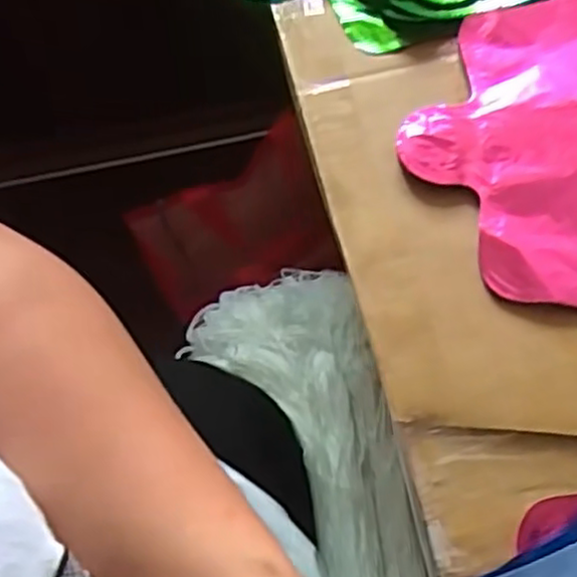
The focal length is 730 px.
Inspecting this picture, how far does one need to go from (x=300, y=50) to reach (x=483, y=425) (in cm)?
22.0

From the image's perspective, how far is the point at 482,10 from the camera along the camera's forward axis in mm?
388

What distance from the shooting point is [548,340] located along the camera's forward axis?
30.5cm

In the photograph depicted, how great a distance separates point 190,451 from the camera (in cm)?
29.0

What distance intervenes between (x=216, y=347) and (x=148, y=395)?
0.267 metres

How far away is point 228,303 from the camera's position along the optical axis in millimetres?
607

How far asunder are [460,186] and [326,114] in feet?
0.260

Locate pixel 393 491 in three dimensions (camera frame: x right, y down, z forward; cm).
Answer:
(7.7, 14.7, 52.1)

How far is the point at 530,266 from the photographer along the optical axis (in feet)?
1.031

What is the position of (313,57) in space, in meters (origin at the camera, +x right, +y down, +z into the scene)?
(0.015, -0.121, 0.389)

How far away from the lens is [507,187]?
335 millimetres

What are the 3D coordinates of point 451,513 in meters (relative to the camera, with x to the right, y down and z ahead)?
(0.066, 0.090, 0.285)

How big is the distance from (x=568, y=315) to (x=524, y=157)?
3.22 inches

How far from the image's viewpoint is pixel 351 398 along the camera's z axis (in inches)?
20.94

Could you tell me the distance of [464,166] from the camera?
0.339m

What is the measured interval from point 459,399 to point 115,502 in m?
0.138

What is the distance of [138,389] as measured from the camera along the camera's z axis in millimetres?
300

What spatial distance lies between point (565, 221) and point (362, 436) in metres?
0.257
